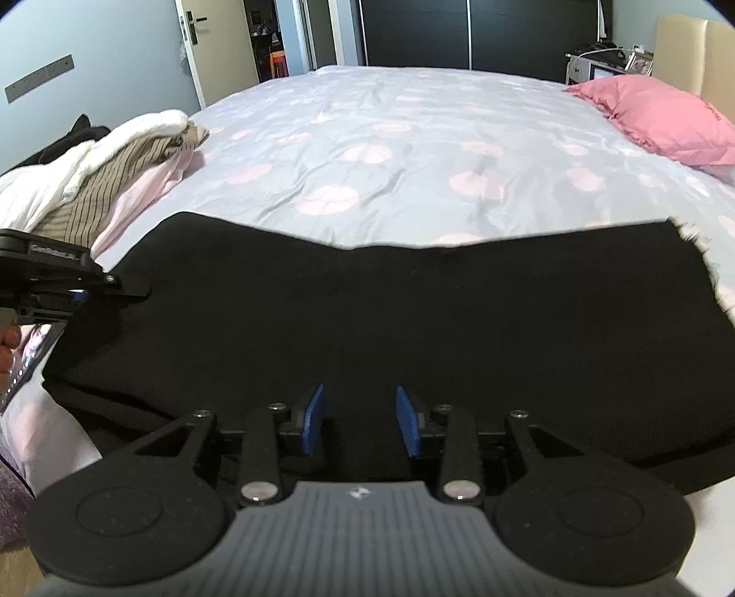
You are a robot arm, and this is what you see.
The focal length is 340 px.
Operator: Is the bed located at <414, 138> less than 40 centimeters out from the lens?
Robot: no
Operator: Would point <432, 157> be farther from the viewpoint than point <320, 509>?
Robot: yes
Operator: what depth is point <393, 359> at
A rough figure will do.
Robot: 16 centimeters
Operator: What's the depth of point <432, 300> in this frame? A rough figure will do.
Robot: 19 centimeters
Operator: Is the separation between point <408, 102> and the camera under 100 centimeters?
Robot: yes
